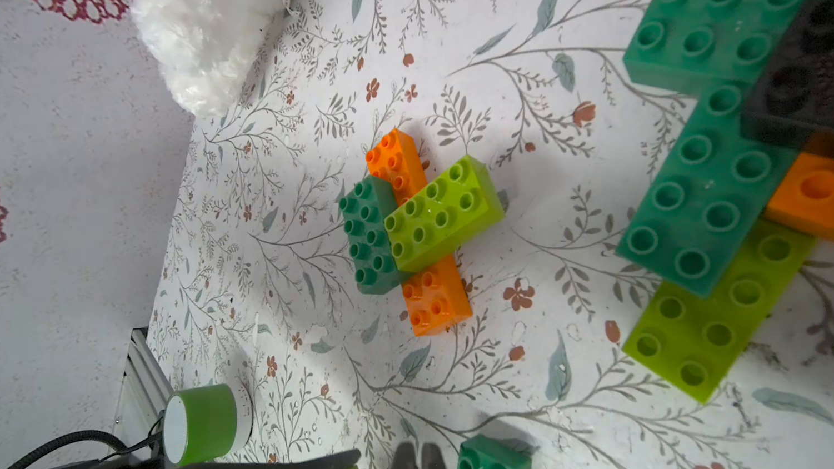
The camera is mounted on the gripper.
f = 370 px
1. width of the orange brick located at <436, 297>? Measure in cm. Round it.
4 cm
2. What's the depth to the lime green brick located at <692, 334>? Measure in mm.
139 mm
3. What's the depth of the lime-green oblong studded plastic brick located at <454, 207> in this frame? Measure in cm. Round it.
19 cm
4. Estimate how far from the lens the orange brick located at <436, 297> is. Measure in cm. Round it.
21 cm
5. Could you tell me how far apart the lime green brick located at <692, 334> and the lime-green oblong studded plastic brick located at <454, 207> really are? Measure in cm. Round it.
11 cm
